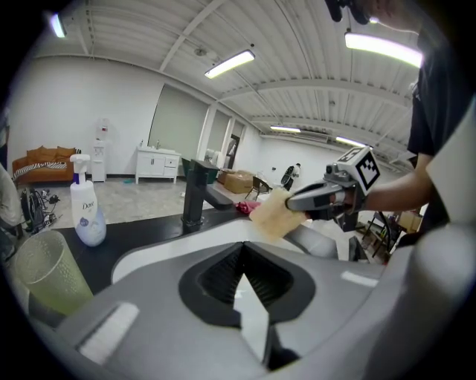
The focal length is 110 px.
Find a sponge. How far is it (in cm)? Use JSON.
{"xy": [274, 214], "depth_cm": 20.7}
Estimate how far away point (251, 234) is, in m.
0.39
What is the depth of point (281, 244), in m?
0.34
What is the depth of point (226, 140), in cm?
416.3
